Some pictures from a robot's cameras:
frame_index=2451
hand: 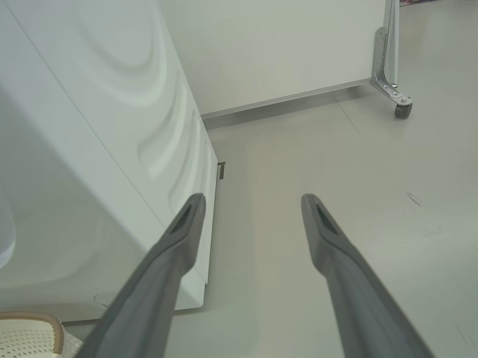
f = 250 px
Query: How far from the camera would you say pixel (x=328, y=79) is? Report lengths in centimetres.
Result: It's 95.7 cm away.
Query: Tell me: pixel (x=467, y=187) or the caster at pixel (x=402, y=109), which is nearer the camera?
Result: That would be pixel (x=467, y=187).
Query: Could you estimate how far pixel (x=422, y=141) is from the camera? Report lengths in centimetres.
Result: About 71.6 cm.
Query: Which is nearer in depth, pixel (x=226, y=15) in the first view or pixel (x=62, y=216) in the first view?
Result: Pixel (x=62, y=216) in the first view is in front.
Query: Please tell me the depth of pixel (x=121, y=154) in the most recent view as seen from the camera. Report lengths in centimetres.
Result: 30.5 cm.
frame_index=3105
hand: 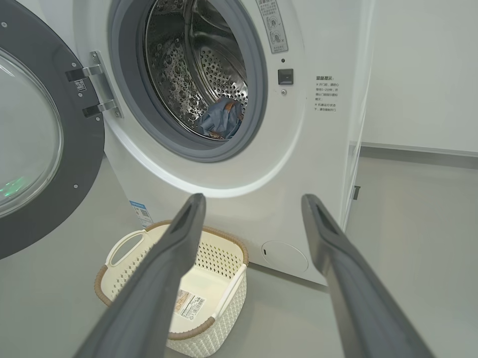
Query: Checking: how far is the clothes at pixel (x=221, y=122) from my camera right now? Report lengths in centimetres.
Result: Maybe 59.9 cm.
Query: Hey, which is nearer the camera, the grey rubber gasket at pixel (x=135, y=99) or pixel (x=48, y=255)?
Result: Should be the grey rubber gasket at pixel (x=135, y=99).
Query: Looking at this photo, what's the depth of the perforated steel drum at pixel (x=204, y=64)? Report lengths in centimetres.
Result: It's 87.4 cm away.
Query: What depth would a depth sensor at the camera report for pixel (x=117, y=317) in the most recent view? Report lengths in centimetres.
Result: 5.9 cm from the camera.
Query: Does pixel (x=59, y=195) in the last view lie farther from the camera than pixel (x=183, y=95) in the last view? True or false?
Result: false
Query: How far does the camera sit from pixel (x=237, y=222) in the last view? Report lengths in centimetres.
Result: The camera is 55.8 cm from pixel (x=237, y=222) in the last view.
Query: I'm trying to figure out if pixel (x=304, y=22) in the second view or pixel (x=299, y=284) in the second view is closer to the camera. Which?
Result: Pixel (x=304, y=22) in the second view is nearer the lens.
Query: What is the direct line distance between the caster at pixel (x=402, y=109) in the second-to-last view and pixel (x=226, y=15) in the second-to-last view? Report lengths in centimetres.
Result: That's roughly 65.6 cm.
